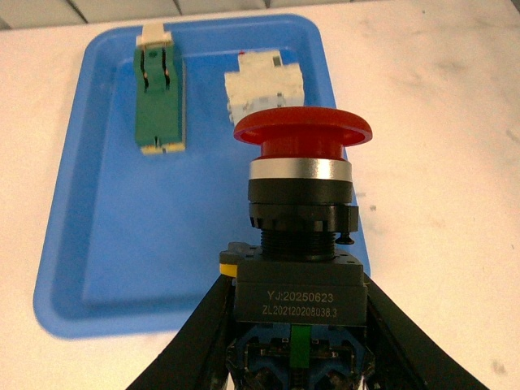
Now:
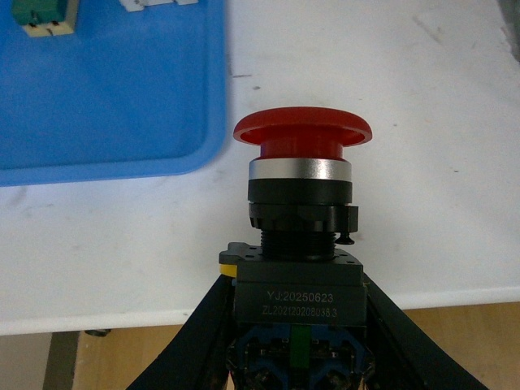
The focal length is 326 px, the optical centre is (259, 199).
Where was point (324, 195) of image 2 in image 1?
moved
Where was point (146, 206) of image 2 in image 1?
hidden
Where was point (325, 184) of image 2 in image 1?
moved
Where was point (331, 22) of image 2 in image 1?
hidden
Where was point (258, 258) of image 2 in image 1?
on the gripper
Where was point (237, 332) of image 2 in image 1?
on the gripper
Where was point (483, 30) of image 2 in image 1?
[489, 153]
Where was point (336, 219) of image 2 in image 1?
on the gripper
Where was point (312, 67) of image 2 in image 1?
hidden
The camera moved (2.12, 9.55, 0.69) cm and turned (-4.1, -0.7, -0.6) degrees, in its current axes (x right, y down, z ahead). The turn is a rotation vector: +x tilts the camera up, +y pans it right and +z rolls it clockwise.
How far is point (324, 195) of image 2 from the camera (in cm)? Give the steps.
In image 1: it moved, so can't triangulate
Depth ≈ 8.0 cm
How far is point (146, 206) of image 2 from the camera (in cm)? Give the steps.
In image 1: hidden, so can't triangulate
Depth ≈ 26.0 cm
